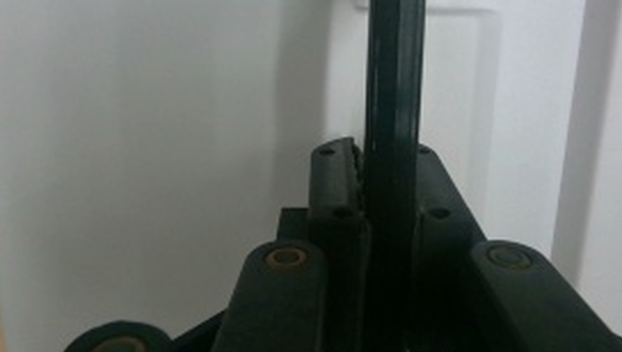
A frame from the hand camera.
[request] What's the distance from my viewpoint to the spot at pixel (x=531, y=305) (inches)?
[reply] 2.5
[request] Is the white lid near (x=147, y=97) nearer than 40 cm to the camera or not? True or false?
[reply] True.
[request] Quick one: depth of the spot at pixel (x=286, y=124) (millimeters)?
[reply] 171
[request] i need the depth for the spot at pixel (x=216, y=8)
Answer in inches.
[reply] 6.4
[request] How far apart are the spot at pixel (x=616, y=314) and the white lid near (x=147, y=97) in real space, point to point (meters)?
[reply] 0.195
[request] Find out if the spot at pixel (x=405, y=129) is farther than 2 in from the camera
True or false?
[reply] True.
